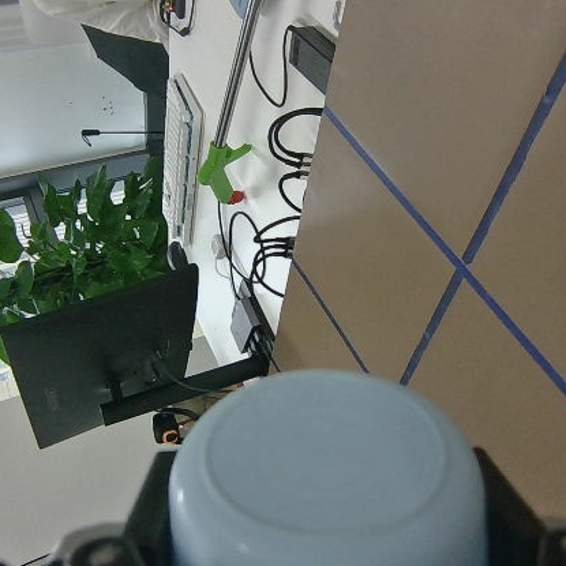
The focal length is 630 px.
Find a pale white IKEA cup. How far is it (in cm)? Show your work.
Position in the image: (315, 473)
Edges: (172, 473), (479, 473)
Span in pixels = 479 − 172 = 307 px
Real span ≈ 5.8 cm
Depth = focal length × real span ÷ span in pixels = 630 × 5.8 ÷ 307 = 11.9 cm
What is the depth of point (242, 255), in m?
1.235
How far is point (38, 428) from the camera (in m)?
1.201
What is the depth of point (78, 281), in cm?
293.9
